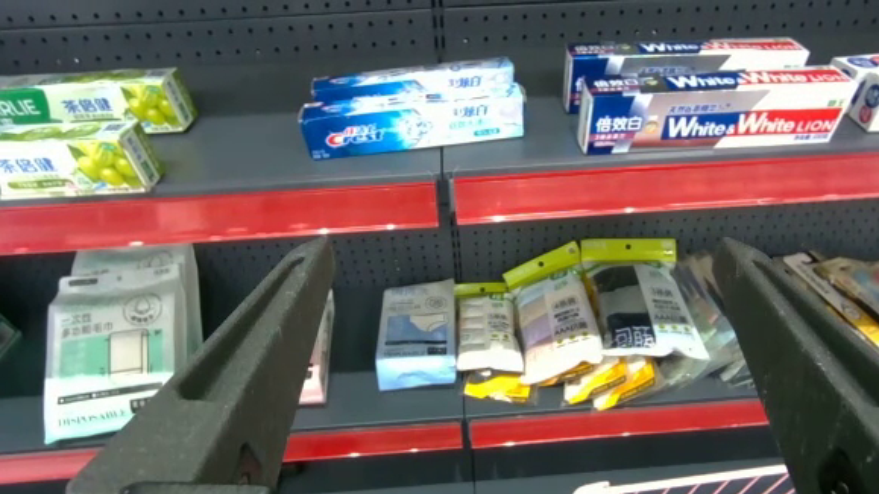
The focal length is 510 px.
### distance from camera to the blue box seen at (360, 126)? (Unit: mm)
440 mm.

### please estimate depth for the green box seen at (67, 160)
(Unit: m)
Somewhere near 0.395 m.

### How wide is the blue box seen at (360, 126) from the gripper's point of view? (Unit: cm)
The blue box seen at (360, 126): about 4.6 cm.

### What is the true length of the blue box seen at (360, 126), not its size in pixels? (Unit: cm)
It's about 19.5 cm long.

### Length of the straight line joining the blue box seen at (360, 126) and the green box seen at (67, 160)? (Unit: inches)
9.0 in

